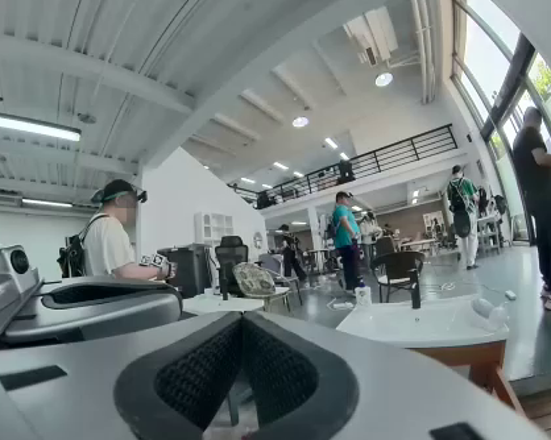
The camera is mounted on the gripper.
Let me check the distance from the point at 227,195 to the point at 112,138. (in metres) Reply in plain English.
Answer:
It comes to 3.31 metres.
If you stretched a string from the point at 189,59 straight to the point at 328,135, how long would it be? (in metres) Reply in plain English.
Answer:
About 6.55 metres, straight-line.
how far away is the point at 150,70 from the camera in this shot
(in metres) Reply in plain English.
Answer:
Somewhere near 1.41 metres.
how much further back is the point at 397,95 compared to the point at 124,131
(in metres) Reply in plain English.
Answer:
Something like 3.39 metres.
